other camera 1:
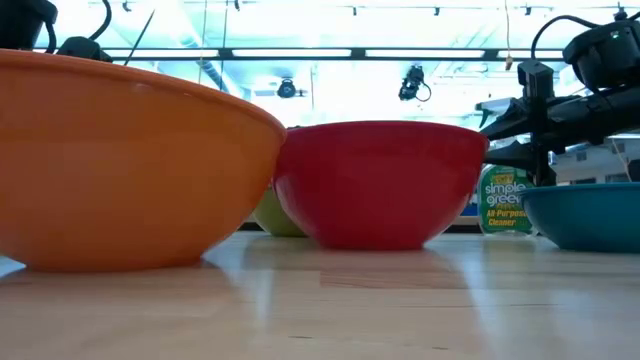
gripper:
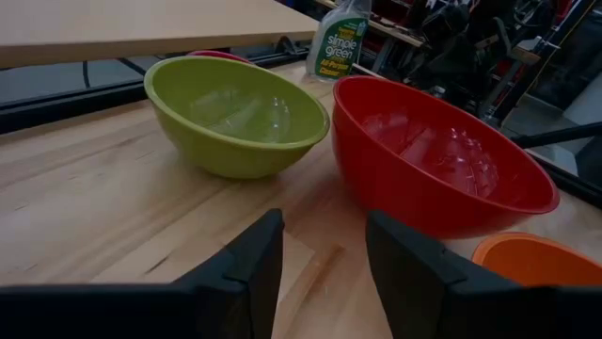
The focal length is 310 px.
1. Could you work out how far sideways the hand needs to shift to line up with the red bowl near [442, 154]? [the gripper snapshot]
The side offset from the fingertips to the red bowl near [442, 154] works out to 18.2 cm right.
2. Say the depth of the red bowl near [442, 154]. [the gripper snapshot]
In camera coordinates, the red bowl near [442, 154] has a depth of 42.1 cm.
